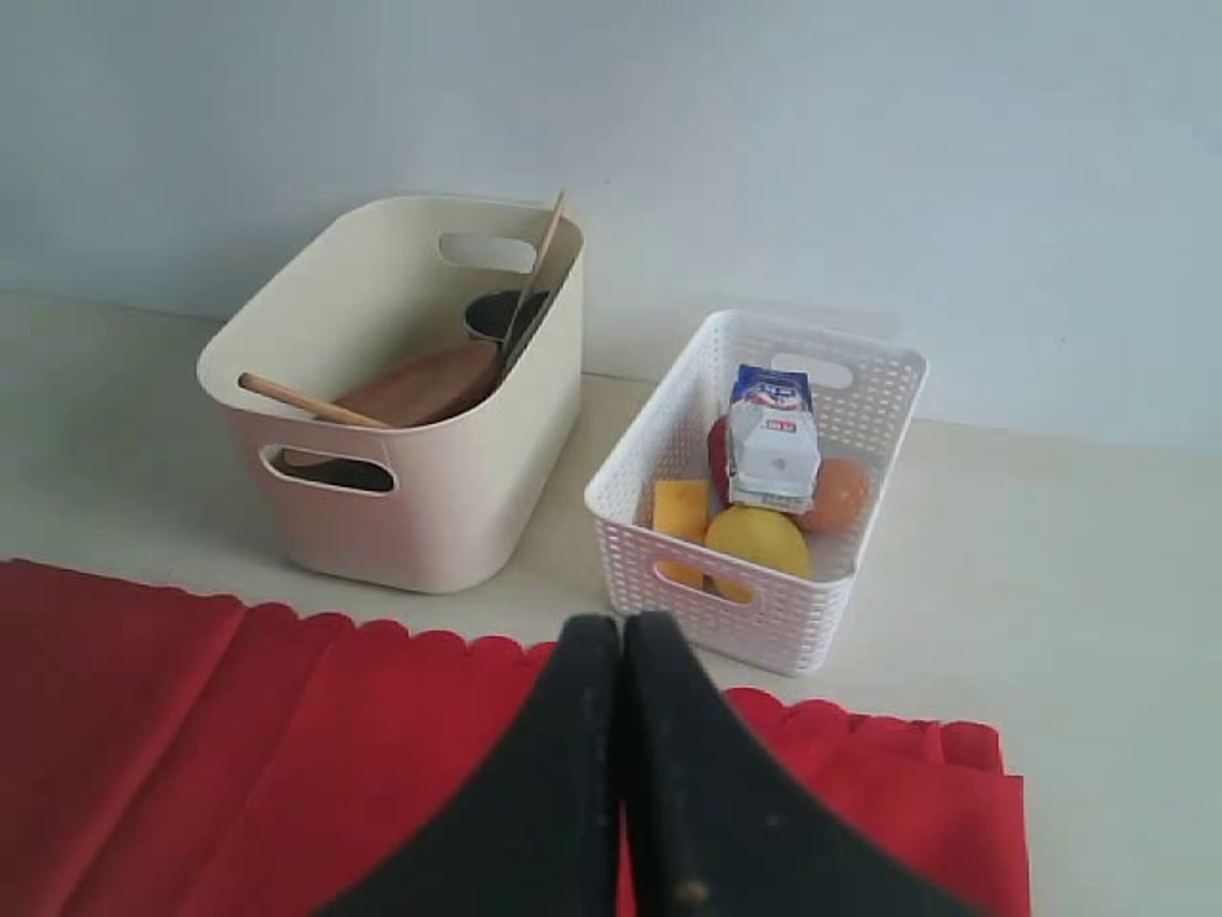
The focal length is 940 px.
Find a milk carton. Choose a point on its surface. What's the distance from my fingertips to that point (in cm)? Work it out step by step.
Where the fingertips would meet: at (618, 685), depth ≈ 12.0 cm
Milk carton: at (774, 434), depth ≈ 53.3 cm
Ahead = object depth - fingertip depth = 53.3 - 12.0 = 41.3 cm
Right of the fingertips ≈ 9.4 cm
Down from the fingertips ≈ -2.6 cm
Total distance = √(ahead² + right² + down²) = √(41.3² + 9.4² + (-2.6)²) = 42.4 cm
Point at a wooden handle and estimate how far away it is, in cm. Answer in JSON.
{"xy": [249, 381], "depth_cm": 41.2}
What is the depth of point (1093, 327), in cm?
60.3
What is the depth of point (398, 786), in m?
0.48
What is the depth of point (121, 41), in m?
0.67
